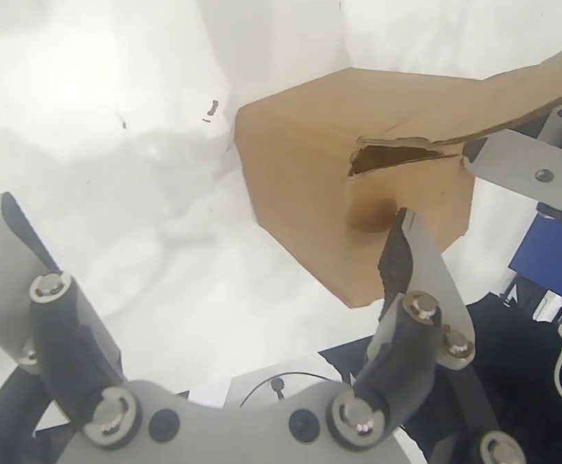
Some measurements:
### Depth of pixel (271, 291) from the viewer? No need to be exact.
25cm

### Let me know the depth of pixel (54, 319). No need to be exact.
7cm

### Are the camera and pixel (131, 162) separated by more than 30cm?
no

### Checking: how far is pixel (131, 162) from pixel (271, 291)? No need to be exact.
14cm

